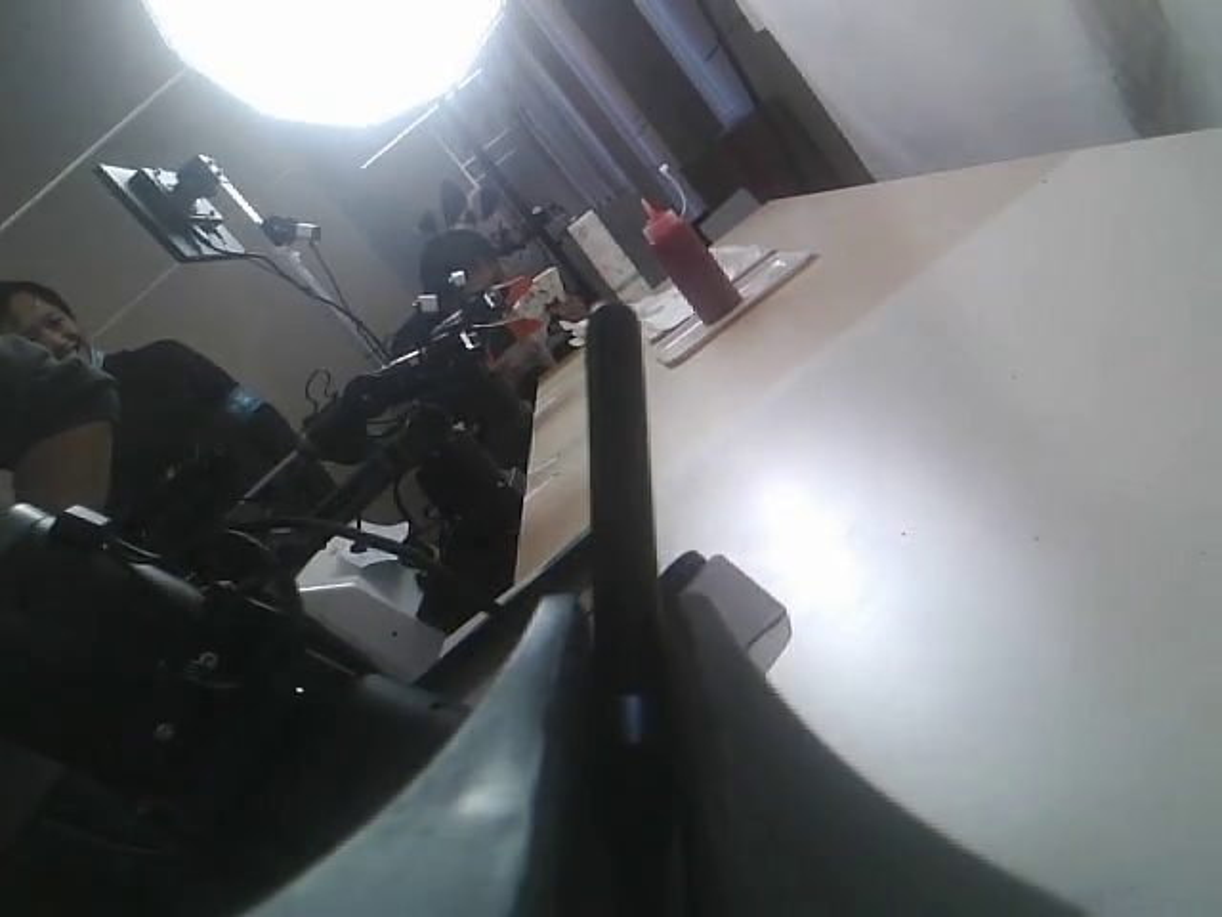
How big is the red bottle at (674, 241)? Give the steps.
True span ≈ 20.2 cm
Edge pixels: (647, 203), (725, 314)
Span in pixels = √((725 - 647)² + (314 - 203)²) = 136 px
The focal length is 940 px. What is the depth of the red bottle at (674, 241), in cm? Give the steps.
Distance from the camera = focal length × true span / span in pixels = 940 × 20.2 / 136 = 139.6 cm
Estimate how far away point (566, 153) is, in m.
4.508
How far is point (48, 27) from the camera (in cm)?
353.8
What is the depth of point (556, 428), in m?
1.586
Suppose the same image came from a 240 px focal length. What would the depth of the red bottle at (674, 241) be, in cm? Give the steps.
Distance from the camera = focal length × true span / span in pixels = 240 × 20.2 / 136 = 35.6 cm
